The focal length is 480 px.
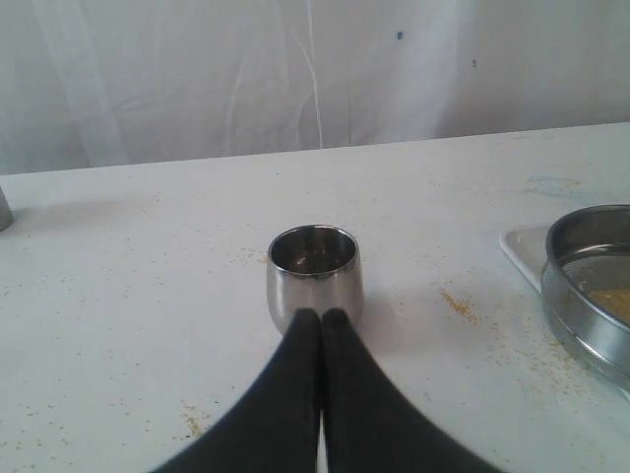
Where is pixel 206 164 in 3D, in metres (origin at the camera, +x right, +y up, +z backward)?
(-0.161, 0.076, -0.727)

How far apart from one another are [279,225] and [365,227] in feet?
0.314

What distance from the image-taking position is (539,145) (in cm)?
68.6

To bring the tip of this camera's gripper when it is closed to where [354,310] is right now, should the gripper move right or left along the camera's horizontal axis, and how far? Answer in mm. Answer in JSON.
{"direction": "right", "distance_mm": 28}

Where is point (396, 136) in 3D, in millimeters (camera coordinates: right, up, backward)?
(135, 127, -790)

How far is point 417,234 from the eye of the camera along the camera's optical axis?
504 mm

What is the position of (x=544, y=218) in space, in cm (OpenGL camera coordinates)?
(24.5, -0.4, -51.7)

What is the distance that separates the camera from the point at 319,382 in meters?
0.088

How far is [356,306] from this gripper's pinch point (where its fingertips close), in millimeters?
240

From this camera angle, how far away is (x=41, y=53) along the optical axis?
2.318 feet

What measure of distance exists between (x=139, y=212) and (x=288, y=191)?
0.184 metres

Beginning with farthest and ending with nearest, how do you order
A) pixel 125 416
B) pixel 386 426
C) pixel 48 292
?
pixel 48 292, pixel 125 416, pixel 386 426

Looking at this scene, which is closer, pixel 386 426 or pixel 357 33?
pixel 386 426

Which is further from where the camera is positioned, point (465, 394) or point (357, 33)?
point (357, 33)

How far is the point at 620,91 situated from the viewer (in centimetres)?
76.3

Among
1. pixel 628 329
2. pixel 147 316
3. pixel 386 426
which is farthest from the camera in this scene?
pixel 147 316

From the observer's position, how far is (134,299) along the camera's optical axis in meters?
0.436

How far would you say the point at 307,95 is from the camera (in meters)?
0.754

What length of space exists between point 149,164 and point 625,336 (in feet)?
2.125

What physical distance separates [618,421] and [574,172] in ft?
1.239

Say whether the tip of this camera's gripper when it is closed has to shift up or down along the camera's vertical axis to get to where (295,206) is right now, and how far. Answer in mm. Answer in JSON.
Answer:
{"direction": "up", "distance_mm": 42}

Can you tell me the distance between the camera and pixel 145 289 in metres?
0.447

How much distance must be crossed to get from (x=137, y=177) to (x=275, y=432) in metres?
0.677

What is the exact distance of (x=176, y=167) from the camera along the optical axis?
0.724 m

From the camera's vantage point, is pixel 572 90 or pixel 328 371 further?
pixel 572 90

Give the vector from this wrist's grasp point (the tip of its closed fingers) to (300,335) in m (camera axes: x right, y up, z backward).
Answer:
(-0.004, 0.007, 0.020)

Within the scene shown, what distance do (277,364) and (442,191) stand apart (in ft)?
1.712
